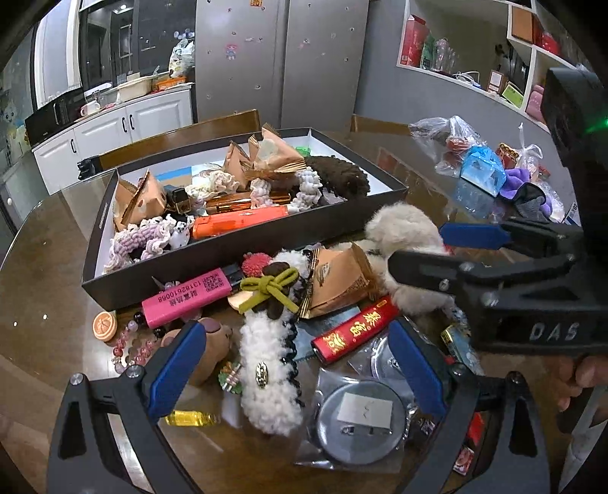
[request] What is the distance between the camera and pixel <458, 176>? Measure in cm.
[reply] Estimated at 40.0 cm.
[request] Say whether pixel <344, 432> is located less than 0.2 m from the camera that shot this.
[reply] Yes.
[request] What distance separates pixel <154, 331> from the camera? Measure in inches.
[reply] Looks like 5.3 in.
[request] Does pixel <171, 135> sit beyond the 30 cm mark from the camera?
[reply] Yes.
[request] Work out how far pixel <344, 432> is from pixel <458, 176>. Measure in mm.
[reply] About 516 mm, straight-line.
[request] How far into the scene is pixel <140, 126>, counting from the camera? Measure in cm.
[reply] The camera is 108.6 cm from pixel <140, 126>.
